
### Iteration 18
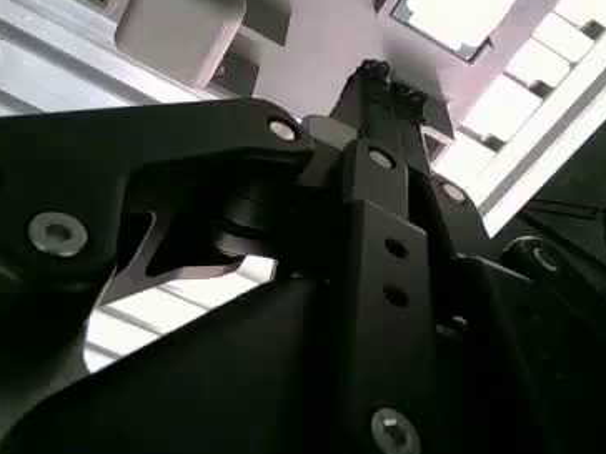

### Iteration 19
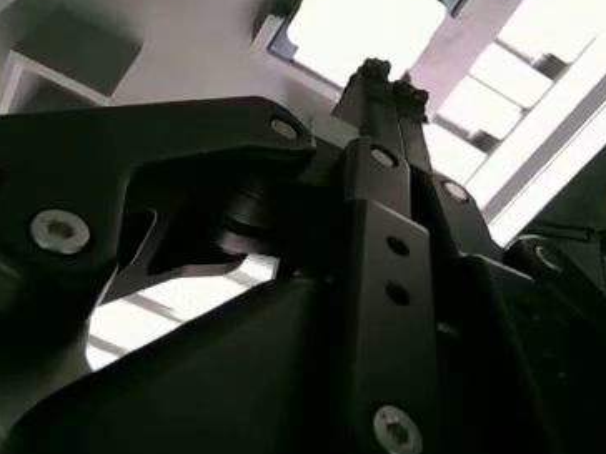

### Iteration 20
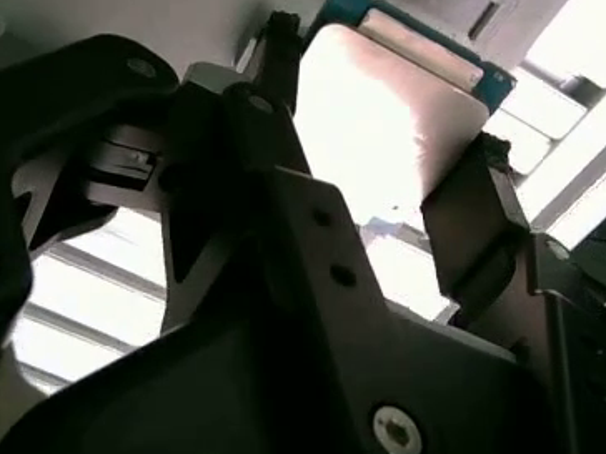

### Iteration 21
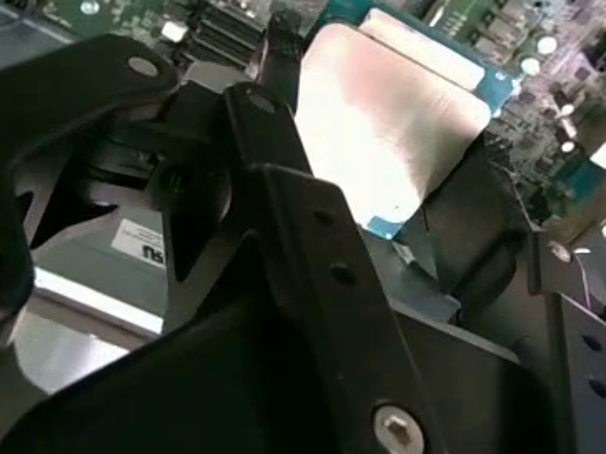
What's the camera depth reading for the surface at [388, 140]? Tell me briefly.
The depth is 144 millimetres.
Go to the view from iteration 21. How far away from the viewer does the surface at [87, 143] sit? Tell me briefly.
That's 96 millimetres.
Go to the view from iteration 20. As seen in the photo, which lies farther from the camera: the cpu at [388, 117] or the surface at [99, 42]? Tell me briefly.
Farther: the cpu at [388, 117]
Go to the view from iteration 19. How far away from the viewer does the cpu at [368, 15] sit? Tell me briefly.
That's 212 millimetres.
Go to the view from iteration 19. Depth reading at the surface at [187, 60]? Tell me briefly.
It's roughly 242 millimetres from the lens.
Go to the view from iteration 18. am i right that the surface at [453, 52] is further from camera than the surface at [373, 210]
yep
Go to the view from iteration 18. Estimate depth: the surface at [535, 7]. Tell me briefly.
The surface at [535, 7] sits about 307 millimetres away.
